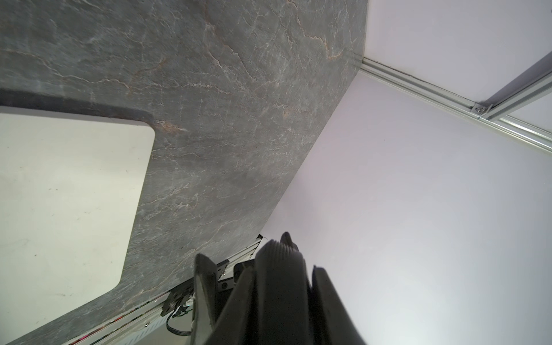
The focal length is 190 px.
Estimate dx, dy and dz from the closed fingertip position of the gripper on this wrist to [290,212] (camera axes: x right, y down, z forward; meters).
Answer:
(0.046, 0.101, 0.650)

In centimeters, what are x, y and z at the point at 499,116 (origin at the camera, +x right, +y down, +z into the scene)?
(59.1, -13.3, 51.7)

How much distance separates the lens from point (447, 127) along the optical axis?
0.607 m

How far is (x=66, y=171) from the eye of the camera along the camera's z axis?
0.476 ft

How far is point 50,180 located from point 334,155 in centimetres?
67.0

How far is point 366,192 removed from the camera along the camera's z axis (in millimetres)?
672

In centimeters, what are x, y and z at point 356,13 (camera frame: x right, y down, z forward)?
(17.0, -31.7, 41.9)

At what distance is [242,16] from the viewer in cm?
20.7

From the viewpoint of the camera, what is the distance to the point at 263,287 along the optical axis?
0.228 ft

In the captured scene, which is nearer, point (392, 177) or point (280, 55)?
point (280, 55)

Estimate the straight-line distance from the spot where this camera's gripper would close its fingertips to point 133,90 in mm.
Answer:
178

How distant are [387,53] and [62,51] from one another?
72.0 cm

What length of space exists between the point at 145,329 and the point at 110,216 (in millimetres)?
351

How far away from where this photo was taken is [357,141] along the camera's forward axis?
0.682m

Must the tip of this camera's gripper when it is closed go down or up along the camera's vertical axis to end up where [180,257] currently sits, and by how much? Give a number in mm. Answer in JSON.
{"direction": "down", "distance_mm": 102}

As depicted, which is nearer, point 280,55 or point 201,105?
point 201,105

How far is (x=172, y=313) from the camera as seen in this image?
44.5cm

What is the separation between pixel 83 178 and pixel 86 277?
120 mm

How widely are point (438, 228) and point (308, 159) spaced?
0.457 metres

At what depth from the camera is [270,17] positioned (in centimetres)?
23.7

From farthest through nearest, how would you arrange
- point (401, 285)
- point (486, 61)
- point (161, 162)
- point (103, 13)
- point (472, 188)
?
point (401, 285) → point (472, 188) → point (486, 61) → point (161, 162) → point (103, 13)

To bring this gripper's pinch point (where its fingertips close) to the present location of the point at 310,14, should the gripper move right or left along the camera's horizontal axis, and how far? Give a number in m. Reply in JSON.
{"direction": "right", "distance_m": 0.050}

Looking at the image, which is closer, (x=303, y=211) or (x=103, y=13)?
(x=103, y=13)

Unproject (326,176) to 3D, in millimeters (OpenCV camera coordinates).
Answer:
(174, 23, 704)

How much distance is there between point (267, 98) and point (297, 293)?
0.293 m

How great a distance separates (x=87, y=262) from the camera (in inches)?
7.74

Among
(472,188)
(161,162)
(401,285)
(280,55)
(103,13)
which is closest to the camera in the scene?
(103,13)
